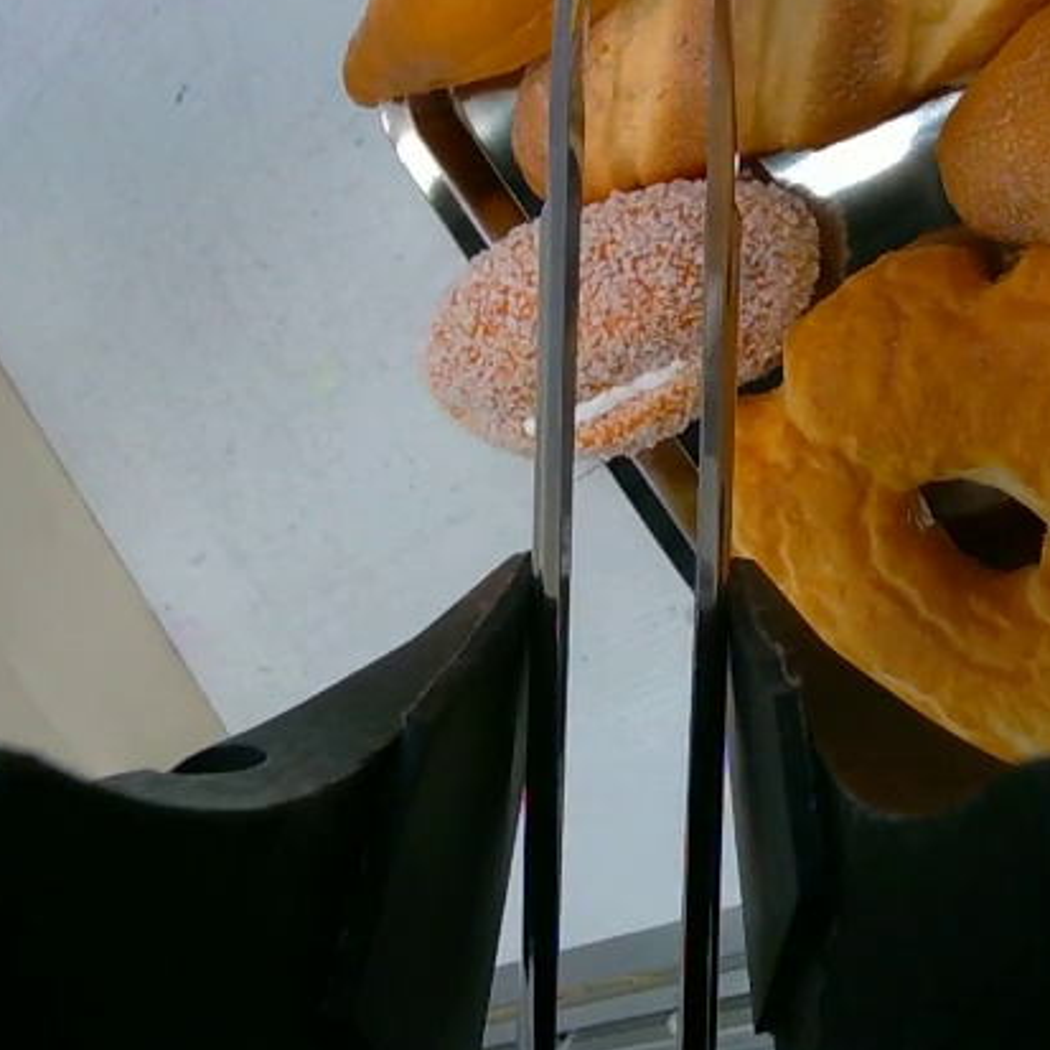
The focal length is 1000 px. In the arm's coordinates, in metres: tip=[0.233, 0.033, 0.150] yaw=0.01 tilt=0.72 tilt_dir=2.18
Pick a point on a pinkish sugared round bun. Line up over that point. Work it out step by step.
Pinkish sugared round bun: pixel (641, 237)
Spot straight below the gripper: (833, 419)
Offset right in the picture: about -0.046 m
Offset up in the picture: about 0.040 m
Picture right, in the arm's axes = (cos(yaw), sin(yaw)) = (cos(0.01), sin(0.01)) = (1.000, 0.010)
Picture up, in the arm's axes = (-sin(yaw), cos(yaw)) = (-0.010, 1.000)
Move = offset right * picture right + offset up * picture up = -0.046 * (1.000, 0.010) + 0.040 * (-0.010, 1.000) = (-0.046, 0.040) m
Target = tip + move = (0.233, 0.033) + (-0.046, 0.040) = (0.187, 0.073) m
Distance to move = sqrt((-0.046)^2 + 0.040^2) = 0.061 m
Lined up to begin with (within 0.02 m)? 0.061 >= 0.02, so no
